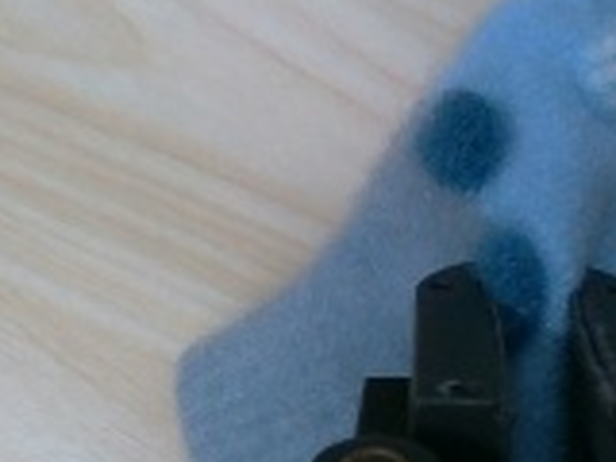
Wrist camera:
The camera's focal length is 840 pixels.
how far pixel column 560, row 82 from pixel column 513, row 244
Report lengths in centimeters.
1.9
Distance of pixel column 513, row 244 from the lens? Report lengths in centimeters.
8.4
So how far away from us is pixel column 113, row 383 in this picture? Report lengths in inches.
6.1
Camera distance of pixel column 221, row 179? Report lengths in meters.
0.160
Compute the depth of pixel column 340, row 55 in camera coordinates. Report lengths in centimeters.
16.2
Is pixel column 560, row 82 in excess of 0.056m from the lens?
Yes.
